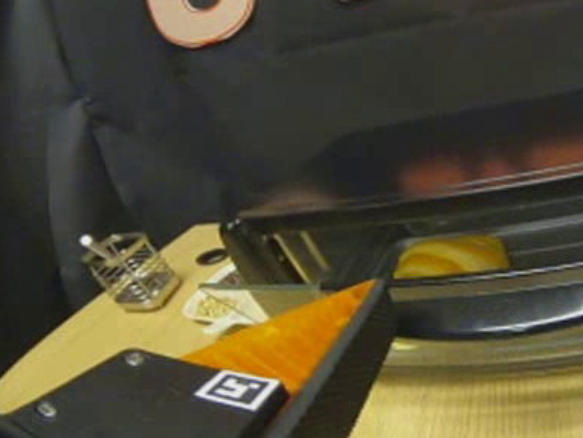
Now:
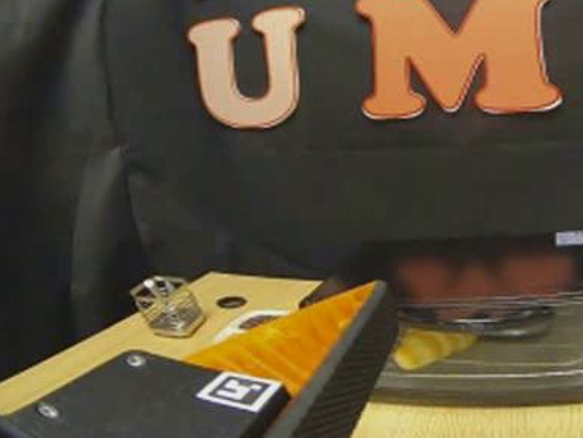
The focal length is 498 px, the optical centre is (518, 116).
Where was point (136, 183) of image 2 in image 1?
[105, 138]
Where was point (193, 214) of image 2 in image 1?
[168, 164]
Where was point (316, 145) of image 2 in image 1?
[287, 46]
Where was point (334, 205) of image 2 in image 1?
[318, 119]
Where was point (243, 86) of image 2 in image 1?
out of view
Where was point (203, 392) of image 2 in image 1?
on the gripper
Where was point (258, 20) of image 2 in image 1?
out of view
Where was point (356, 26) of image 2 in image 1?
out of view
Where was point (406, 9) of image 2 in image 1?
out of view
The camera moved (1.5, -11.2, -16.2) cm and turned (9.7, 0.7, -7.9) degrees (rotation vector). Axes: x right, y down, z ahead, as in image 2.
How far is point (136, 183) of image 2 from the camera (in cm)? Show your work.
In image 1: (105, 138)
Lens distortion: too large to triangulate
Depth by eye: about 92.0 cm
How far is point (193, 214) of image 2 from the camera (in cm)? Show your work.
In image 1: (168, 164)
Lens distortion: too large to triangulate
Depth by eye: about 96.1 cm
